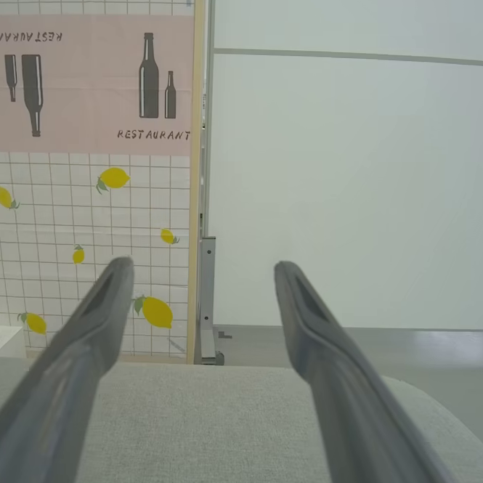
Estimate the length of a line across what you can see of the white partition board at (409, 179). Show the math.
Real size: about 80.5 cm
Edge pixels: (406, 327), (412, 62)
Size in pixels = sqrt((412 - 406)^2 + (327 - 62)^2) = 265 px
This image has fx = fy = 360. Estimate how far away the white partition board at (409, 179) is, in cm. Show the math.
Distance from the camera = focal length * real size / size in pixels = 360 * 80.5 / 265 = 109.4 cm
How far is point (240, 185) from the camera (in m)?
1.067
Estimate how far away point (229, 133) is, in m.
1.034
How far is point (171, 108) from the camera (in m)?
0.845
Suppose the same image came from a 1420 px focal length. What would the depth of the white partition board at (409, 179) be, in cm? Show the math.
Distance from the camera = focal length * real size / size in pixels = 1420 * 80.5 / 265 = 431.4 cm
